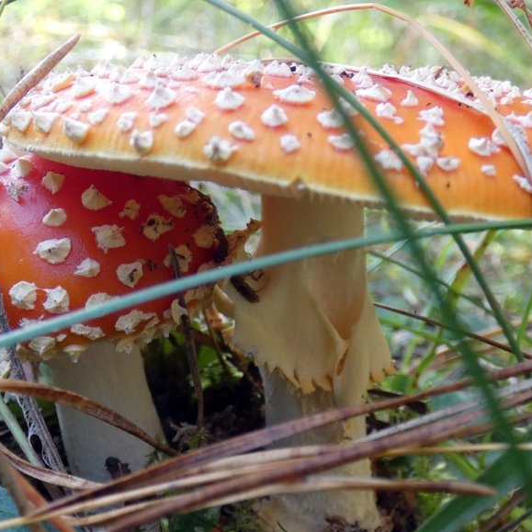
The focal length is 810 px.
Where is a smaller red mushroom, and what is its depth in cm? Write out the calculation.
Location: (80, 269)
Edges: (51, 161), (135, 469)
Size in pixels = sqrt((135 - 51)**2 + (469 - 161)**2) = 319 px
True size ~ 6.9 cm
Distance from the camera = focal length * true size / size in pixels = 810 * 6.9 / 319 = 17.5 cm
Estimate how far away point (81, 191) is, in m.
0.17
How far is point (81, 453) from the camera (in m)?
0.20
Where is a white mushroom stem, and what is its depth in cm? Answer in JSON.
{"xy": [314, 347], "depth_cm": 18.2}
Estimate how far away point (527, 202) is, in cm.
13.7
